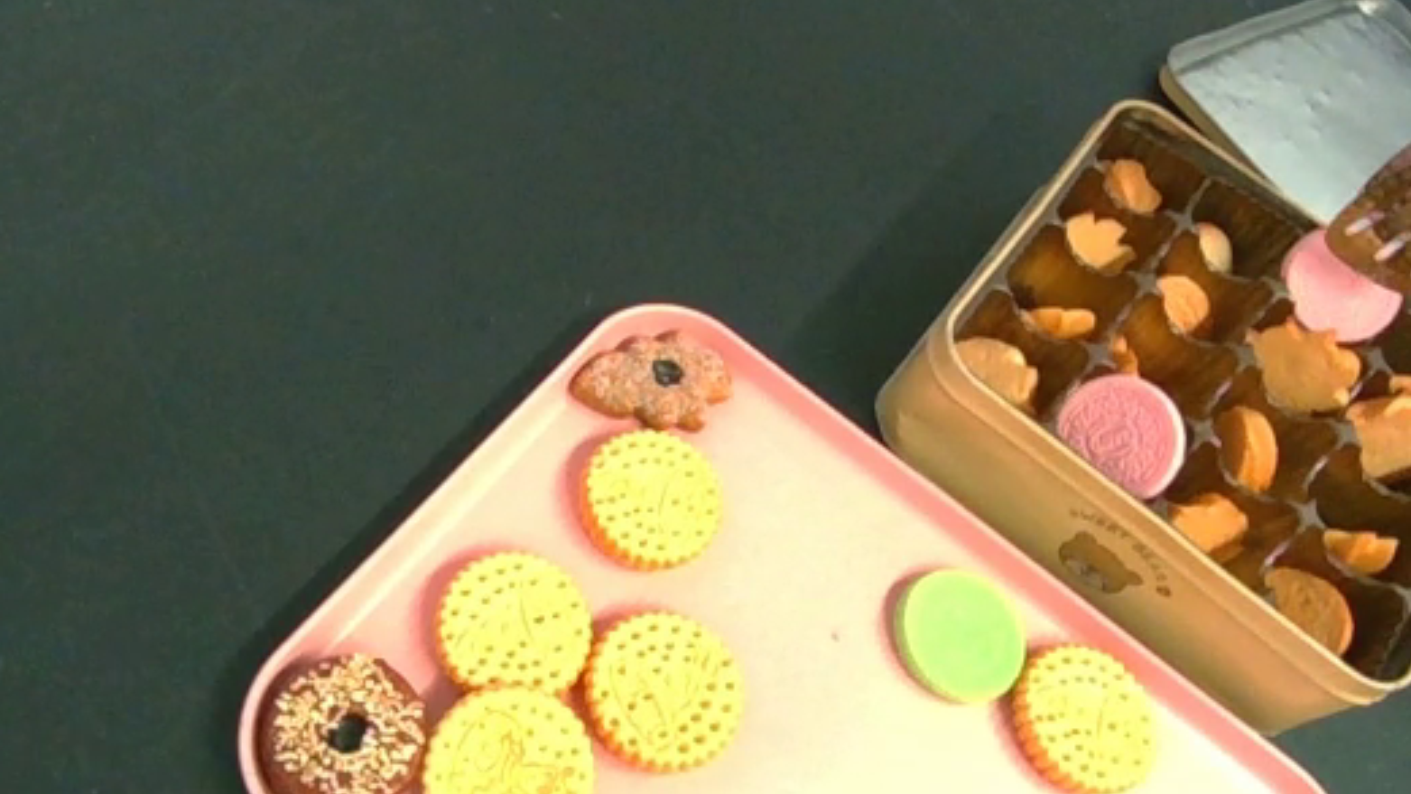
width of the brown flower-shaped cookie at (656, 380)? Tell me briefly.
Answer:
Around 47 mm across.
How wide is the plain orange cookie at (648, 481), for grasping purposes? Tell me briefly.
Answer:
The plain orange cookie at (648, 481): about 45 mm.
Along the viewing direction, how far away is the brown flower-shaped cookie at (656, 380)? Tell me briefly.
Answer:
Around 404 mm.
